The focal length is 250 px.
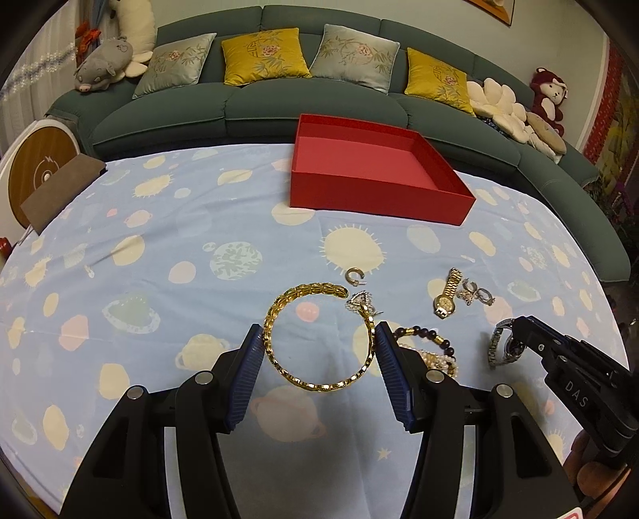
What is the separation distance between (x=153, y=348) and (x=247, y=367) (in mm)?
131

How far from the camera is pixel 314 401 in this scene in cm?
15.7

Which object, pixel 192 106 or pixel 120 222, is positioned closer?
pixel 120 222

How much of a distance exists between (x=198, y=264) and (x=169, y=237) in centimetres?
6.1

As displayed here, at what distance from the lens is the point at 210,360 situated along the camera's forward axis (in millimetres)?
165

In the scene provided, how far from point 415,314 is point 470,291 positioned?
0.083 metres

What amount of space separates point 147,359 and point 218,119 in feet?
2.928

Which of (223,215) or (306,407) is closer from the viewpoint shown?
(306,407)

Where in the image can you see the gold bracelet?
(320, 335)

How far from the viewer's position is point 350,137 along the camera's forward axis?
0.432 meters

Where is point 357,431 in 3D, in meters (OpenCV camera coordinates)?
(0.025, 0.114, 0.145)

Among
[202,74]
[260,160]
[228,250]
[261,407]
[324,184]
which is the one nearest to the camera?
[261,407]

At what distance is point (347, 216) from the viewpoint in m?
0.285

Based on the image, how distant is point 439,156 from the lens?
354mm

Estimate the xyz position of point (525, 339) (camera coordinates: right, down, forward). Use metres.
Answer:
(0.159, 0.055, 0.138)

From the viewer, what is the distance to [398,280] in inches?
9.23

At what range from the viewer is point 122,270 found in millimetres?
201

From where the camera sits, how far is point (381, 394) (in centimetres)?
16.4
